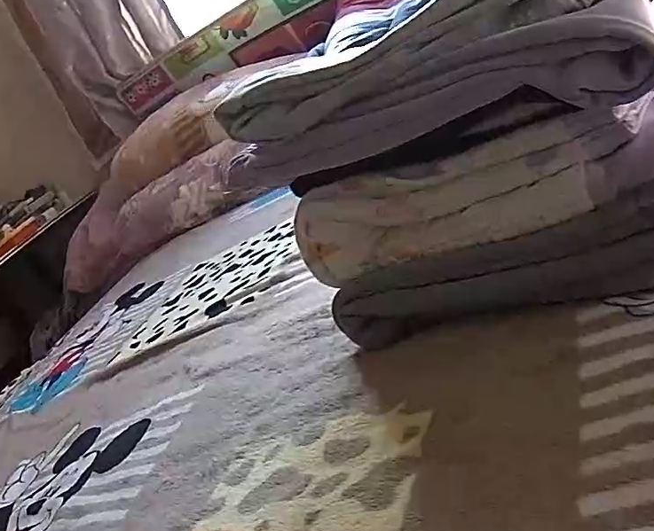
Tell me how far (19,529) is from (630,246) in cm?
50.1

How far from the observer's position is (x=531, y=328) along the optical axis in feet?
1.12

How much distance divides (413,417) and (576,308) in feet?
0.34

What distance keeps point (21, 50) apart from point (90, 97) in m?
0.38

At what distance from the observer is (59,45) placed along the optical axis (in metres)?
1.69

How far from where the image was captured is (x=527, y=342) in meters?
0.33

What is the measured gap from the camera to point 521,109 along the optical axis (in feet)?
1.10

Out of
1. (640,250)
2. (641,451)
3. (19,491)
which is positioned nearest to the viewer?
(641,451)

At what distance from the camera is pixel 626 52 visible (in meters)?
0.28

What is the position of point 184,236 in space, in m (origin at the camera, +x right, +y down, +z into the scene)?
(-0.297, -0.067, 1.364)

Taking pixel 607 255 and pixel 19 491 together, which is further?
pixel 19 491

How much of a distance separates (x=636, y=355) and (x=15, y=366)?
2.31 meters

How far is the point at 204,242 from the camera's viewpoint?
1.16m

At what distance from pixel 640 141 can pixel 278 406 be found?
0.883 ft

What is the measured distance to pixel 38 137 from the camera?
78.34 inches

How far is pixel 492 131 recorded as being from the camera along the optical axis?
1.140 feet

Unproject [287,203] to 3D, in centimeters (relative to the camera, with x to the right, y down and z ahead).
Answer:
(-6.5, -10.1, 106.6)

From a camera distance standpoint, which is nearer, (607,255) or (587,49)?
(587,49)

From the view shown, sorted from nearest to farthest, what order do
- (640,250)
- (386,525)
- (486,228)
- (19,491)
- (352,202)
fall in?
(386,525)
(640,250)
(486,228)
(352,202)
(19,491)

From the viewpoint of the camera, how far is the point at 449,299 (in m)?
0.38

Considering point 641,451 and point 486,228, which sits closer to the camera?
point 641,451

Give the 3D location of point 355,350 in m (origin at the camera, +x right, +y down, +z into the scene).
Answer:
(0.018, 0.055, 0.430)

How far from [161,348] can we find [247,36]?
1164 mm
